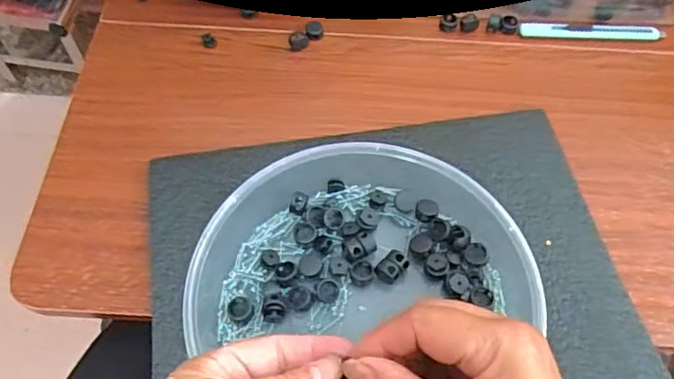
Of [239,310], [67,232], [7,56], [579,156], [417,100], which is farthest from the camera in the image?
[7,56]

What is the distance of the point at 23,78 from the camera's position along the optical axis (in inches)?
54.36

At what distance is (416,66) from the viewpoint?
0.569 metres

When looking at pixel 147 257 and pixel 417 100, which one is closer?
pixel 147 257

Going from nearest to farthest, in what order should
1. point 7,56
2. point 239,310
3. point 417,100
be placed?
point 239,310 → point 417,100 → point 7,56

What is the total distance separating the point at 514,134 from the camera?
1.646 ft

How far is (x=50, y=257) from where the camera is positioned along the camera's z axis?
1.405 feet

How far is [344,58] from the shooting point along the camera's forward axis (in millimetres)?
572

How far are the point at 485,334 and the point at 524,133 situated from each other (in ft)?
0.993

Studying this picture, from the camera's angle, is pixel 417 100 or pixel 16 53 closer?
pixel 417 100

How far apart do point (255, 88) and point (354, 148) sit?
15.5 cm

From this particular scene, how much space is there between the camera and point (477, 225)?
432 millimetres

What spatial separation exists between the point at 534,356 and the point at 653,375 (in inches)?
7.74

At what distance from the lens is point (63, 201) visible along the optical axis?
458mm

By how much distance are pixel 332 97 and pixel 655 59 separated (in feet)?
1.100

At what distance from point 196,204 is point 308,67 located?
0.187 metres

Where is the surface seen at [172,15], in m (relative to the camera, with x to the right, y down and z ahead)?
(-0.172, -0.181, 0.598)

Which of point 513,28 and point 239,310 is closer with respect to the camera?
point 239,310

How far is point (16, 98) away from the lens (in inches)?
53.88

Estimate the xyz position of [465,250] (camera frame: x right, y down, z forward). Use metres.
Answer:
(0.094, 0.045, 0.421)

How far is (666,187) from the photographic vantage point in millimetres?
484

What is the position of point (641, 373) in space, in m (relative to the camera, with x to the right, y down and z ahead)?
(0.202, 0.122, 0.381)

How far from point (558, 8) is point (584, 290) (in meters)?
0.333
